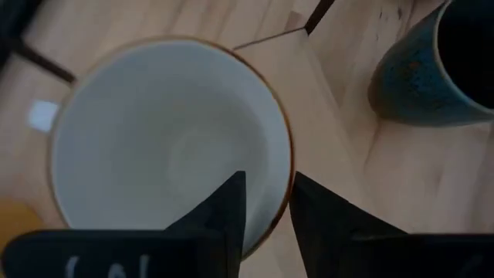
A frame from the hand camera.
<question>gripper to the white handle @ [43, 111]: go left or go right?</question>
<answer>Left</answer>
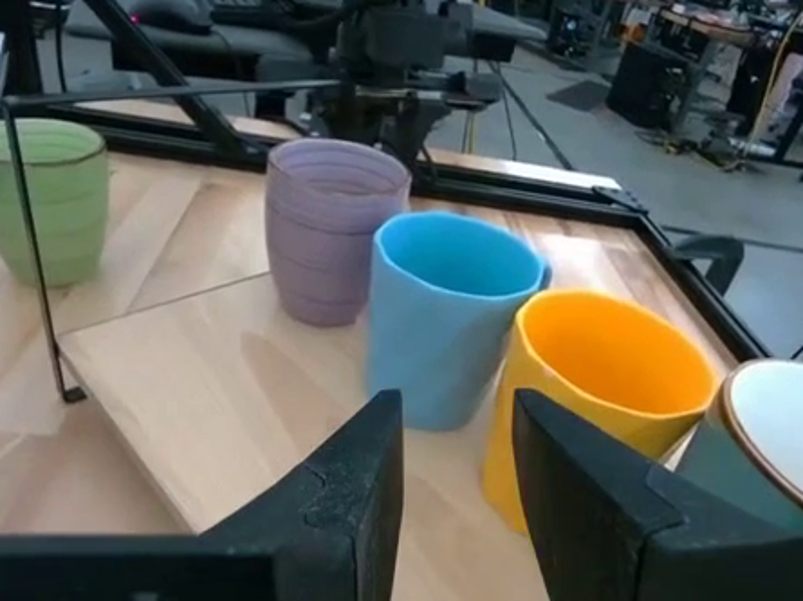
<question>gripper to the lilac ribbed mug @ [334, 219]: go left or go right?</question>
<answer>Left</answer>
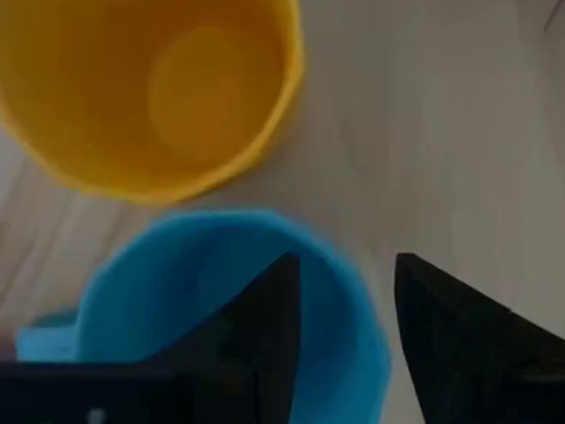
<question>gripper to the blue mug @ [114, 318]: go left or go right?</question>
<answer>Left</answer>
